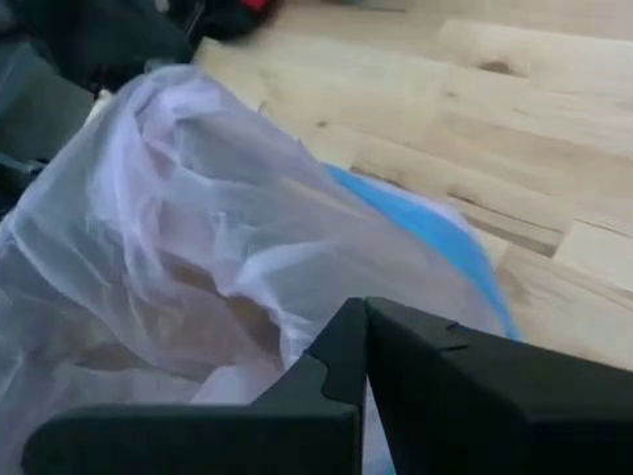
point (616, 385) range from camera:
4.8 cm
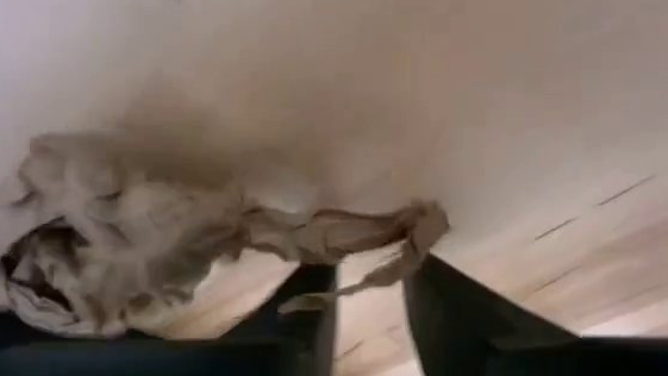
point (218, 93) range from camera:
7.9 cm
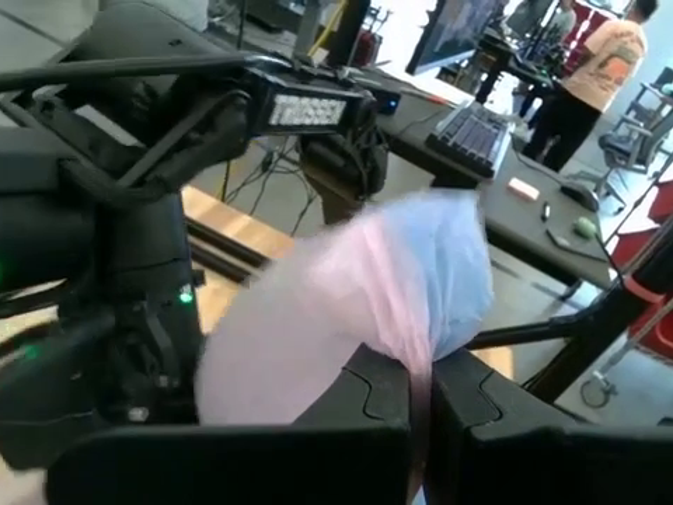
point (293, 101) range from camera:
23.9 cm
